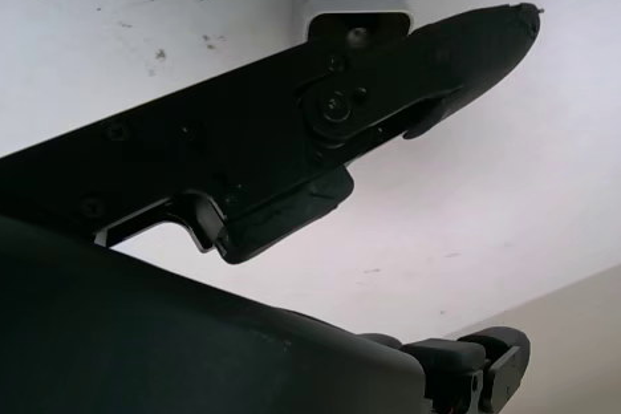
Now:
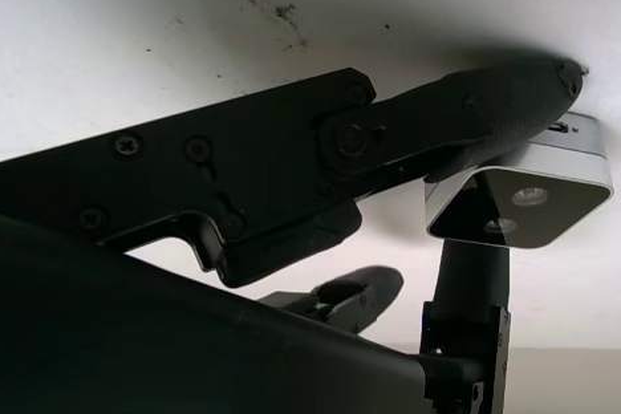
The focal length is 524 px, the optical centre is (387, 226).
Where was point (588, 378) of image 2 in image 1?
[538, 349]
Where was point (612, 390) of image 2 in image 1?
[563, 354]
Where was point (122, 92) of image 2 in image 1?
[21, 52]
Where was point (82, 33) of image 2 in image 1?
out of view
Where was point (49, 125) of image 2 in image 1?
out of view
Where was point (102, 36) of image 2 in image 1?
out of view
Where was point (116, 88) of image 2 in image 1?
[15, 49]
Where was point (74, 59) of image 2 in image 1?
out of view
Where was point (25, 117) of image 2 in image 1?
out of view
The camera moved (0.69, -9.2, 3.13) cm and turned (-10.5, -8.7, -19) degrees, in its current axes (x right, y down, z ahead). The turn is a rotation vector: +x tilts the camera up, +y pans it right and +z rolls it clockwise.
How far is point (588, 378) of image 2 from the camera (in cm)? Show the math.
In image 1: (538, 349)
Lens distortion: small
Corrected for the turn = (538, 349) rotated by (10.5, 8.7, 19) degrees = (586, 312)
Disparity in y = 312 - 378 = -66 px
Pixels from centre = 312 - 226 = 86 px
Depth = (focal length * move down - pixels from centre * move ahead) / disparity = (524 * (-9.2) - 86 * 3.13) / (-66) = (-4820.8 - 269.18) / (-66) = -5089.98 / (-66) = 77.1 cm
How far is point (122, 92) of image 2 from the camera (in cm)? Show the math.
In image 1: (21, 52)
Lens distortion: small
Corrected for the turn = (21, 52) rotated by (10.5, 8.7, 19) degrees = (189, -144)
Disparity in y = -144 - 92 = -236 px
Pixels from centre = -144 - 226 = -370 px
Depth = (focal length * move down - pixels from centre * move ahead) / disparity = (524 * (-9.2) - (-370) * 3.13) / (-236) = (-4820.8 - (-1158.1)) / (-236) = -3662.7 / (-236) = 15.5 cm
